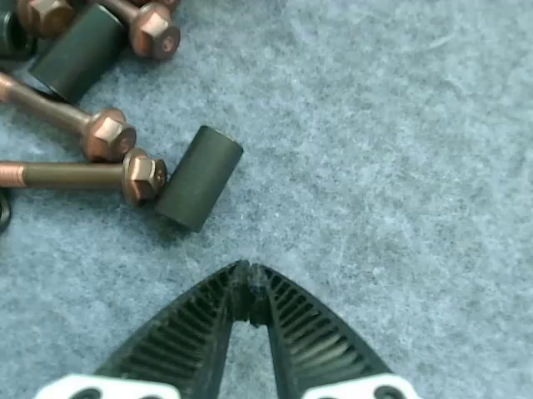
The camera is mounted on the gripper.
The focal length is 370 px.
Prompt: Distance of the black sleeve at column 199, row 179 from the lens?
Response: 124 mm

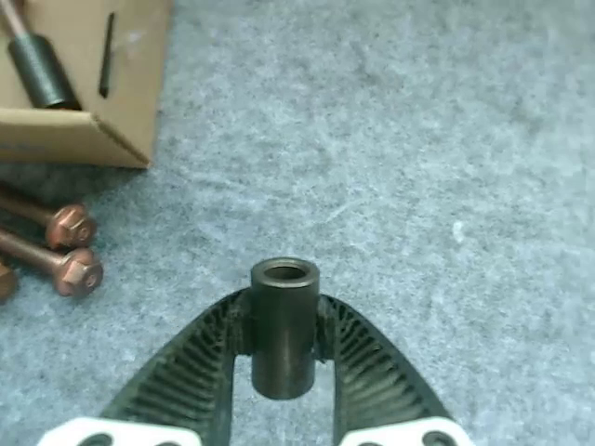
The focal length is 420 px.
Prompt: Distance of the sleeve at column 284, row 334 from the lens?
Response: 104 mm

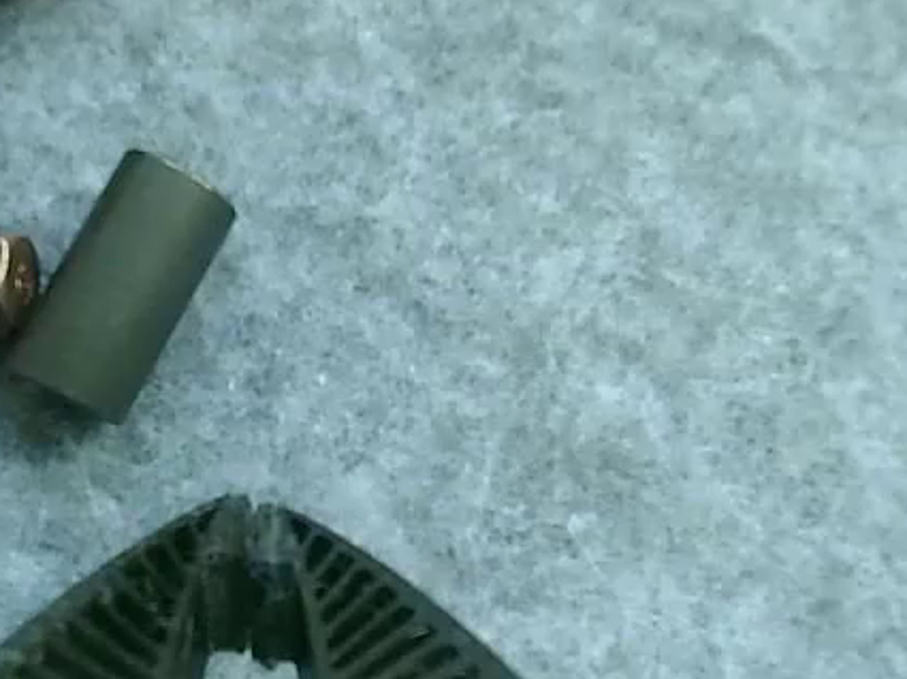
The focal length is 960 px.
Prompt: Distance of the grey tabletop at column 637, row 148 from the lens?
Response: 144 mm

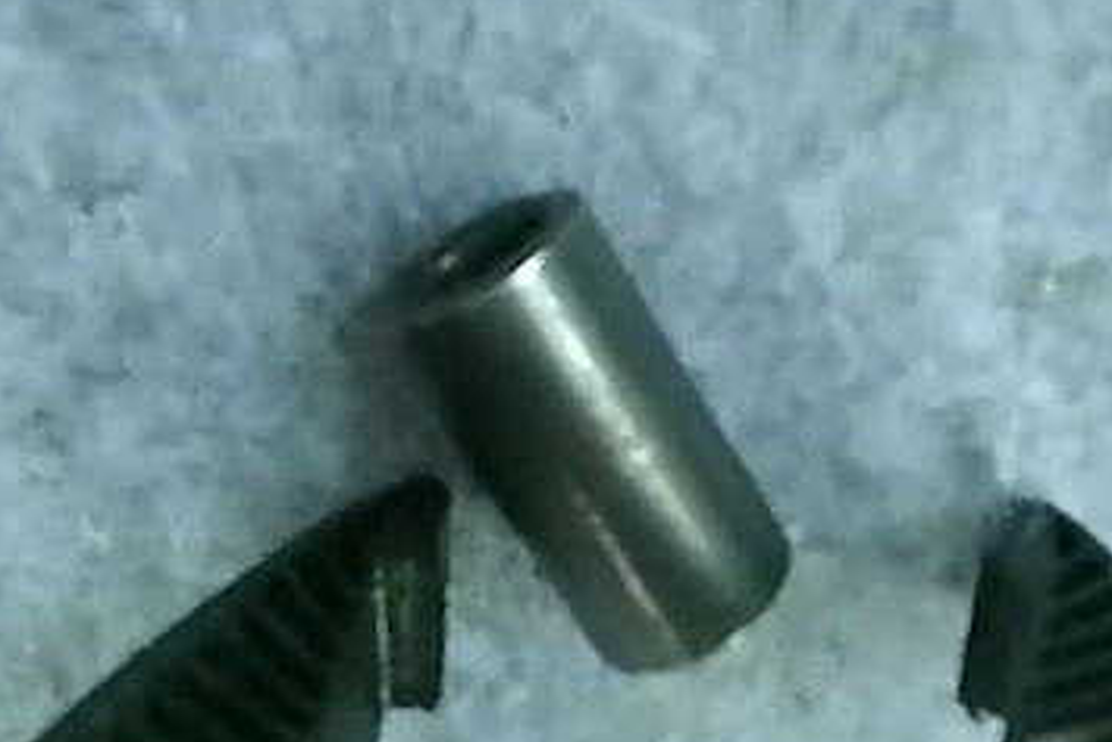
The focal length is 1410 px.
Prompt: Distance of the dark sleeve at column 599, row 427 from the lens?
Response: 99 mm

